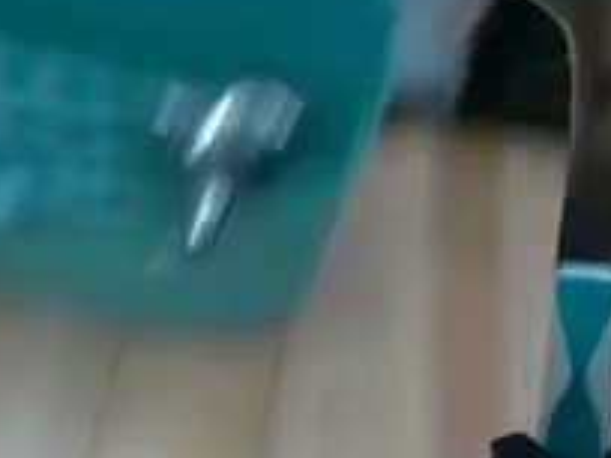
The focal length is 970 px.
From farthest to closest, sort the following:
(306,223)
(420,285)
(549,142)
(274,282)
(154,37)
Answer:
(549,142), (154,37), (420,285), (274,282), (306,223)

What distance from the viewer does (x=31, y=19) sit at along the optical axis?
551mm

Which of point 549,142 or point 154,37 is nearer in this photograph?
point 154,37

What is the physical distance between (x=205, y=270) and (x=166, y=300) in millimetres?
32

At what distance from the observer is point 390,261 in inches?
19.90

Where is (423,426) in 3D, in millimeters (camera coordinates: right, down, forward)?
(55, 92, 445)

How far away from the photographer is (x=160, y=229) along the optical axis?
1.617 ft

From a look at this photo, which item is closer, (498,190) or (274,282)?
(274,282)

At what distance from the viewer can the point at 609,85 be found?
102 mm

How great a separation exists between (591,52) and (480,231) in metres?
0.428

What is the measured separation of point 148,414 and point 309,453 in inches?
2.81

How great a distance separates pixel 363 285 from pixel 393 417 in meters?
0.076

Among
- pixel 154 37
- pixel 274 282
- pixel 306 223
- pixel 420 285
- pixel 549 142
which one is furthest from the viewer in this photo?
pixel 549 142

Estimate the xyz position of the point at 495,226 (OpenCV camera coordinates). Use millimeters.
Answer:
(106, -2, 530)

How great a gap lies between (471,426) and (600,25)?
36.6cm

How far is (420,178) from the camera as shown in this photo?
1.795 ft

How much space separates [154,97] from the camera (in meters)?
0.548

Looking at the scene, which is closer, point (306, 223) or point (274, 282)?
point (306, 223)

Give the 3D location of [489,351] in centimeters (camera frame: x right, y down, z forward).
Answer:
(9.2, 6.1, 47.6)

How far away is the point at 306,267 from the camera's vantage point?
449 millimetres

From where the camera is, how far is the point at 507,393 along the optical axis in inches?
18.14

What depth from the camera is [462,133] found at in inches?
22.66

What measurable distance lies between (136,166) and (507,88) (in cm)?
21.6
